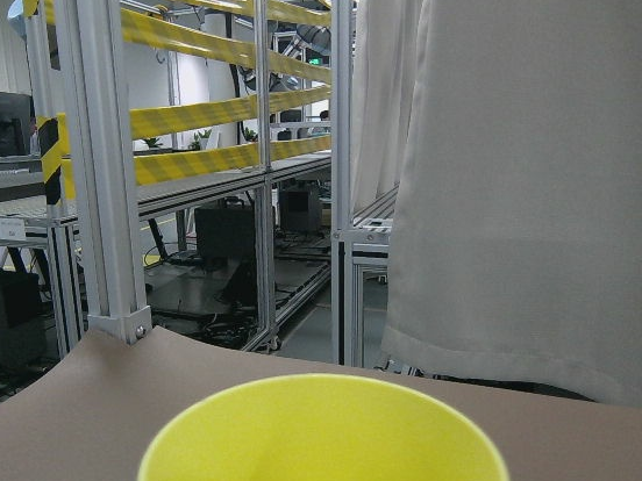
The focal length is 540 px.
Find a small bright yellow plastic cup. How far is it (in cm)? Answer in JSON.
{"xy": [309, 453], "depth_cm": 16.1}
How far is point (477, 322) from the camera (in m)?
0.870
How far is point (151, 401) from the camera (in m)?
0.330
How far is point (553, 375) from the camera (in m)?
0.860
